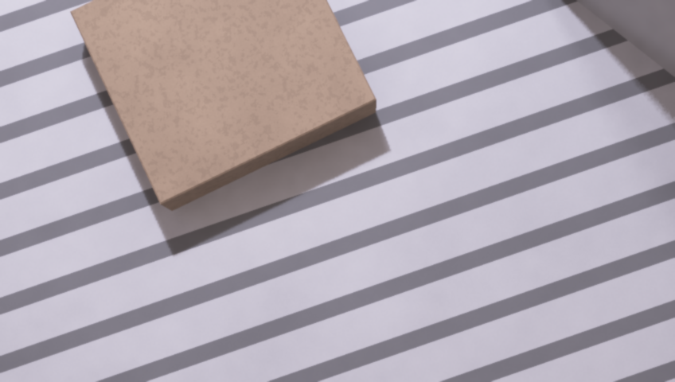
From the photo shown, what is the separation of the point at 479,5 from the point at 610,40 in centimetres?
7.4

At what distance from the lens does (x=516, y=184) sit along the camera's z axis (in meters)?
0.63

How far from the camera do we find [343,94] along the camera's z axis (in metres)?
0.60

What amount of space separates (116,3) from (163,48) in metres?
0.04

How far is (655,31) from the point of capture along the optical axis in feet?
1.97

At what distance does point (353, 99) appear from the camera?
1.972 feet

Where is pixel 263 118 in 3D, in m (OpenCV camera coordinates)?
(-0.038, -0.038, 0.601)

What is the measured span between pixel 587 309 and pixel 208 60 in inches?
9.45

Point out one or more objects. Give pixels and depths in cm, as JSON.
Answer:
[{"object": "box", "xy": [222, 83], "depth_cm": 60.4}]

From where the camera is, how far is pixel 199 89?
604mm

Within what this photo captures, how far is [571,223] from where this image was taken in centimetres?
62.9

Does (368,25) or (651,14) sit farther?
(368,25)

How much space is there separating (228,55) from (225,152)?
0.05 m

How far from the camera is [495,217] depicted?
63.0cm

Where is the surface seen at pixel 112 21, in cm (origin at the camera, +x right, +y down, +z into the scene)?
(-11.7, -8.8, 60.9)

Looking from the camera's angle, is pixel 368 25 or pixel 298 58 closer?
pixel 298 58

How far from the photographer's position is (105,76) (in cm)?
60.6
